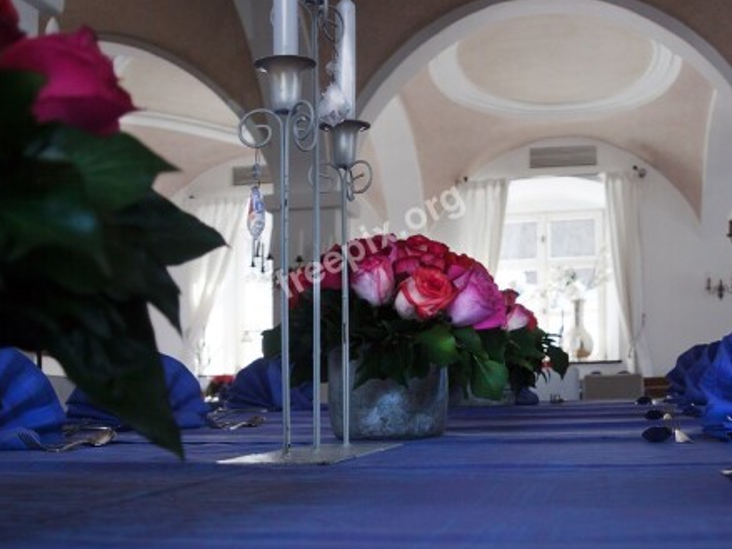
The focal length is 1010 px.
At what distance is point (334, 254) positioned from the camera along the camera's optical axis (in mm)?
1765

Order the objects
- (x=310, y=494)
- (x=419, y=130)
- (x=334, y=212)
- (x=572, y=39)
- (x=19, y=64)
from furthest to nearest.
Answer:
(x=419, y=130)
(x=572, y=39)
(x=334, y=212)
(x=310, y=494)
(x=19, y=64)

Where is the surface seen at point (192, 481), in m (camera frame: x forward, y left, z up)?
(1.06, 0.18, -0.22)

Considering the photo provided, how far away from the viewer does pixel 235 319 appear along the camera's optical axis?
45.0 feet

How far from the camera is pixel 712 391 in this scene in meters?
1.52

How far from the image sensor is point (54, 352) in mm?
566

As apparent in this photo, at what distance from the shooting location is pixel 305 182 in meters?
7.17

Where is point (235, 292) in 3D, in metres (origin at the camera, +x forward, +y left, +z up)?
(13.80, 1.76, -0.25)

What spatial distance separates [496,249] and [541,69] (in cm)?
276

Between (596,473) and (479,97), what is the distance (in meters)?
10.2

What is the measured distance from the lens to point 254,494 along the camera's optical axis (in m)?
0.92

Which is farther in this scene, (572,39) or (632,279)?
(632,279)

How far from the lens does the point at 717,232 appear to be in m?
11.8

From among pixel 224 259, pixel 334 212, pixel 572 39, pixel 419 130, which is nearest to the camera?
pixel 334 212

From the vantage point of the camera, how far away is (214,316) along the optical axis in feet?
45.1

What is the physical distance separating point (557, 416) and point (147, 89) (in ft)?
28.5

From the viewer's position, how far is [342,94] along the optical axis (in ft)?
5.24

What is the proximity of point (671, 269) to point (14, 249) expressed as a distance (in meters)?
12.1

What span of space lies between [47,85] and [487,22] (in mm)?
6976

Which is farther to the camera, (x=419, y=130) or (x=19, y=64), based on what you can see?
(x=419, y=130)

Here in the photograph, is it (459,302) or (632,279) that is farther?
(632,279)

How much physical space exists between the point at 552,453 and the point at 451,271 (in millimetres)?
361

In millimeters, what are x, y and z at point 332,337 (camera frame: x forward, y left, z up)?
(1608, 52, -101)
